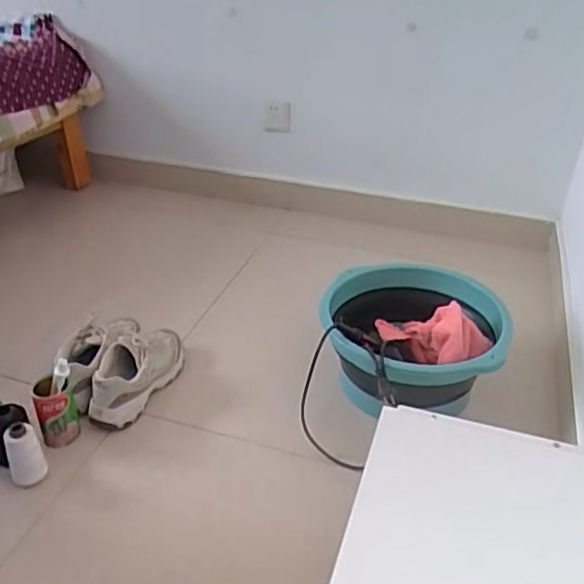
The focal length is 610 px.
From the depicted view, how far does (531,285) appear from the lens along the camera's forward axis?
1.681 m

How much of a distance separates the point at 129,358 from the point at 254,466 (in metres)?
0.319

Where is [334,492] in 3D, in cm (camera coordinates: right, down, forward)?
(6.9, 33.1, 100.7)

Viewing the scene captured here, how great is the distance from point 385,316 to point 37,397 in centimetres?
69.3

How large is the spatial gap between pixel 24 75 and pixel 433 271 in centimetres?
116.7

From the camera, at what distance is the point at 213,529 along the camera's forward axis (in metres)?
0.960

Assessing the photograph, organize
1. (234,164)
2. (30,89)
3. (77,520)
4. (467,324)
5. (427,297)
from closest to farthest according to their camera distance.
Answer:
(77,520)
(467,324)
(427,297)
(30,89)
(234,164)

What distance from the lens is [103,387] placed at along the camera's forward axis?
1.077m

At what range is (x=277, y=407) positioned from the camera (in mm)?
1122

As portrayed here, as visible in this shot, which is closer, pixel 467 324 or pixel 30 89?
pixel 467 324

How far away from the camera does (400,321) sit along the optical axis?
129.1 centimetres

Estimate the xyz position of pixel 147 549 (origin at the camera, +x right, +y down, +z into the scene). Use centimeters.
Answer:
(-22.4, 39.8, 94.5)

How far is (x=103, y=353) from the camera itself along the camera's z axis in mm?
1174

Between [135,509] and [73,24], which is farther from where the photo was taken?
[73,24]

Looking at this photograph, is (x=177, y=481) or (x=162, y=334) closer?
(x=177, y=481)

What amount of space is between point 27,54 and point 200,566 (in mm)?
1408

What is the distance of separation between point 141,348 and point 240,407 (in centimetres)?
21.4

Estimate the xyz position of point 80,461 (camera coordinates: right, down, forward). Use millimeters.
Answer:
(-380, 305, 1101)

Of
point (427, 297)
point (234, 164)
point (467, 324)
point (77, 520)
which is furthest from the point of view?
point (234, 164)

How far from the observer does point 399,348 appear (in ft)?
4.004

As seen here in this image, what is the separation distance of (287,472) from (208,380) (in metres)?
0.275

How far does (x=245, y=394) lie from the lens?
3.840ft

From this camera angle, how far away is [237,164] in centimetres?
181.1
